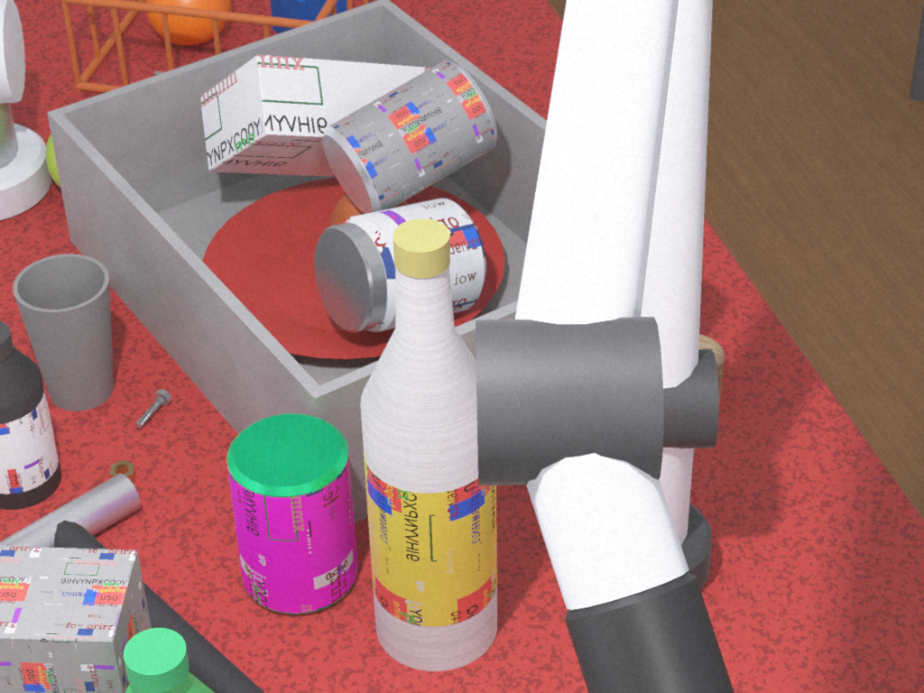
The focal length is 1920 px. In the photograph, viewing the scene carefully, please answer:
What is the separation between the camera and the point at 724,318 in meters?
1.431

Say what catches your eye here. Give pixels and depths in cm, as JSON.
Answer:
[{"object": "box", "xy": [288, 111], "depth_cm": 141.0}, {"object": "nut", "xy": [124, 469], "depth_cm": 131.1}]

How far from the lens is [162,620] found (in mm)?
1174

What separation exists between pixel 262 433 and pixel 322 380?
20.7 cm

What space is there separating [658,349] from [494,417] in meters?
0.061

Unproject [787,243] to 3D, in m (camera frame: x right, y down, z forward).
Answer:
(0.455, -0.145, 2.689)

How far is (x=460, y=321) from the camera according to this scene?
140.2cm

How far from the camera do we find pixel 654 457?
0.662 meters

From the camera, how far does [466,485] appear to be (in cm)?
108.1

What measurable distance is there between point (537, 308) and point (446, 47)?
855 mm

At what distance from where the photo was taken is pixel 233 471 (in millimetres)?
1155

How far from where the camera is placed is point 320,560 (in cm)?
118.1

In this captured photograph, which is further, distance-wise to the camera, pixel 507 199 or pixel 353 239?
pixel 507 199

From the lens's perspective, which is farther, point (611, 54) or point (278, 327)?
point (278, 327)

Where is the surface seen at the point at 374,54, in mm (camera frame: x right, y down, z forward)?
(-72, -241, 1586)

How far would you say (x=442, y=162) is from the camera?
1.387 metres

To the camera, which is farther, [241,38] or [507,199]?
[241,38]

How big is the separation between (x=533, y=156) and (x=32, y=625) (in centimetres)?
61.0
